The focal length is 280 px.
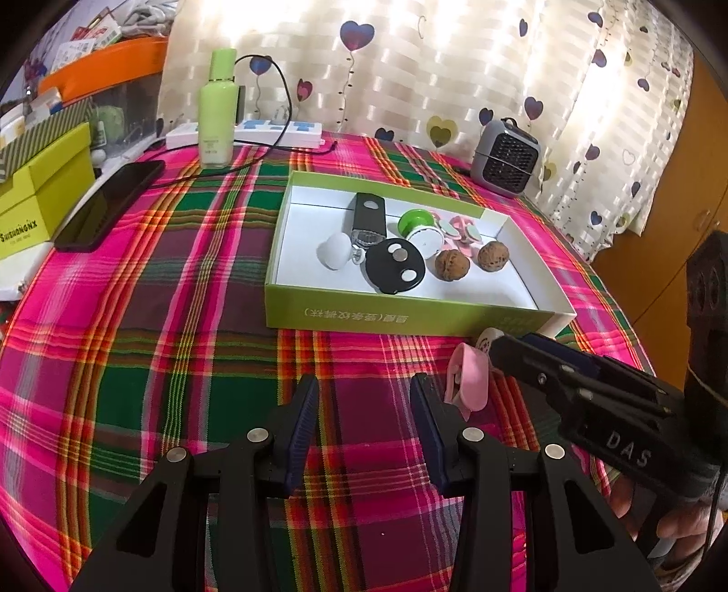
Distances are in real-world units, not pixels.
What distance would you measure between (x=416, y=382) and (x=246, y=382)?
86 millimetres

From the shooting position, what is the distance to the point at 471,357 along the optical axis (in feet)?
0.50

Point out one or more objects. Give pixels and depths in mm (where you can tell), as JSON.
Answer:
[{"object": "shallow green-and-white box", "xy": [409, 318], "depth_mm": 162}, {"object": "white round cap", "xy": [487, 339]}, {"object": "loose pink clip", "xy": [468, 382], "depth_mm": 140}, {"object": "black phone", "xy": [109, 205]}, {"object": "green bottle", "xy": [218, 109], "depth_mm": 219}, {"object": "power strip", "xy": [255, 132], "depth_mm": 326}]

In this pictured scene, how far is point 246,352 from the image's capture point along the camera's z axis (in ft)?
0.47

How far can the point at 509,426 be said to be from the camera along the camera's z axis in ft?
0.49

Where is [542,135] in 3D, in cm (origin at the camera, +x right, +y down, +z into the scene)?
(43.6, -42.5, 48.2)

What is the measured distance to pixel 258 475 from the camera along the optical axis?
63 millimetres

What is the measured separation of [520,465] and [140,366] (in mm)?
180

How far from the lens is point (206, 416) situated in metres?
0.12

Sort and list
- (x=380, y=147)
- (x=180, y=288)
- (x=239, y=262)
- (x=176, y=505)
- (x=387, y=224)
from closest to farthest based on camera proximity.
(x=176, y=505) < (x=180, y=288) < (x=239, y=262) < (x=387, y=224) < (x=380, y=147)

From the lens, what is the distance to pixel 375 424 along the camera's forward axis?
5.35 inches

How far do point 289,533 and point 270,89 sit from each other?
2.068 feet

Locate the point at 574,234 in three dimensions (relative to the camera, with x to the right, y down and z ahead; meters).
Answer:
(0.740, -0.264, 0.755)

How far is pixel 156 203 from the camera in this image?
20.8cm

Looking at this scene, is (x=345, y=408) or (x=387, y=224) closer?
(x=345, y=408)

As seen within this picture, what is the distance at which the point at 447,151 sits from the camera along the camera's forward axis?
1.773 feet

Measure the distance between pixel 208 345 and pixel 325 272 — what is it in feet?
0.31

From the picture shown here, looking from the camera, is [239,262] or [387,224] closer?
[239,262]
